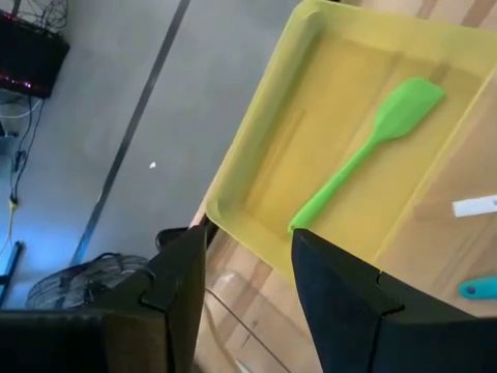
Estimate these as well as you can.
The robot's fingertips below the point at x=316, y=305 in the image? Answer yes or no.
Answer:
No.
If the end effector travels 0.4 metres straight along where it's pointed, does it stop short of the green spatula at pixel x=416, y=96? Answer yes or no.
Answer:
No.
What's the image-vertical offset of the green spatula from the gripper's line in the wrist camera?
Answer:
Should be 0.030 metres up.
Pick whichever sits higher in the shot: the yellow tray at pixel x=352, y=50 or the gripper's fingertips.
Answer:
The yellow tray at pixel x=352, y=50 is higher in the shot.
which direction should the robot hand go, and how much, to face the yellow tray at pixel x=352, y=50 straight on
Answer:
The move is 0.137 metres right and 0.074 metres up.
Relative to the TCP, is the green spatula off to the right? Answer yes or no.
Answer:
Yes.
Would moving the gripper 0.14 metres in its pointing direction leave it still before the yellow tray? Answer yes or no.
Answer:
Yes.
